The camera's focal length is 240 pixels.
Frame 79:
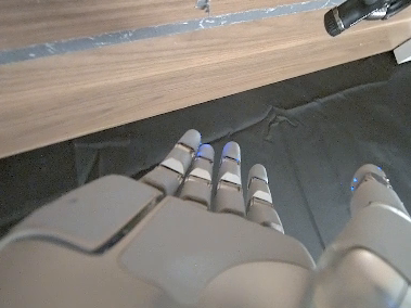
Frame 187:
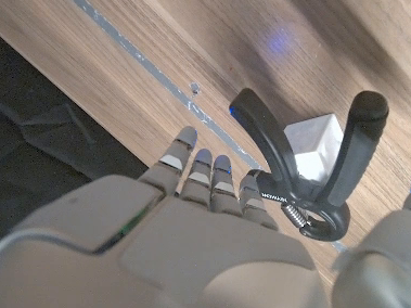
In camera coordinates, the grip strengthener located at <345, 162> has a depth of 13.1 cm.
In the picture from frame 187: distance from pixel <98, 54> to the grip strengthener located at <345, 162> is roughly 35.1 cm
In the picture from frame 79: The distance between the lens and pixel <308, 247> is 50.6 cm.
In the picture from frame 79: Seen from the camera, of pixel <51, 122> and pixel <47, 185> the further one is pixel <47, 185>.
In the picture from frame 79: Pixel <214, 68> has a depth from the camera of 38.6 cm.
